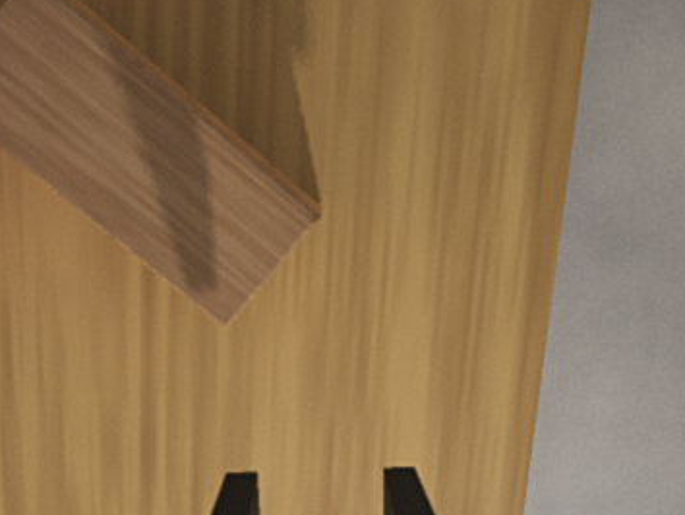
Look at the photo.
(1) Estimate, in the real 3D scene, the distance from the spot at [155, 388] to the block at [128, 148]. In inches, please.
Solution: 3.1
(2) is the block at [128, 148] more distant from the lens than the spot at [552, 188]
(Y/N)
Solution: N
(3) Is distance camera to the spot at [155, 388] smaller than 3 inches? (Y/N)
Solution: N
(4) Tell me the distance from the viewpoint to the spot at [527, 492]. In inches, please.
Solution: 7.2
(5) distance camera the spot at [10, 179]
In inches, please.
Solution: 6.5
